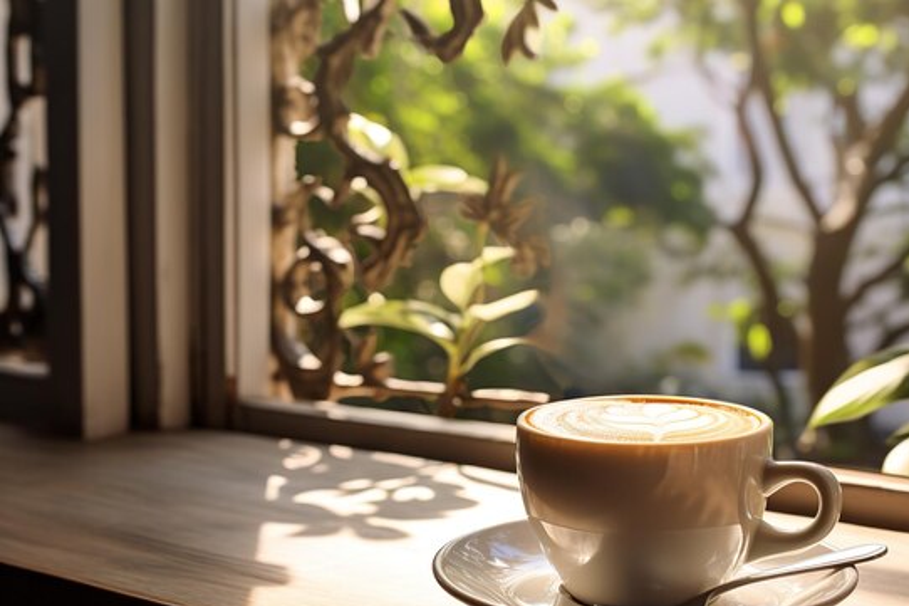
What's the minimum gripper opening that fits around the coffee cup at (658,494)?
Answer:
7.6 centimetres
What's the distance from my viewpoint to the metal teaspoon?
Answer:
65.9 centimetres
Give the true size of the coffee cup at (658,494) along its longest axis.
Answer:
11.6 centimetres
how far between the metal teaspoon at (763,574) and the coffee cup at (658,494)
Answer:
5.5 centimetres
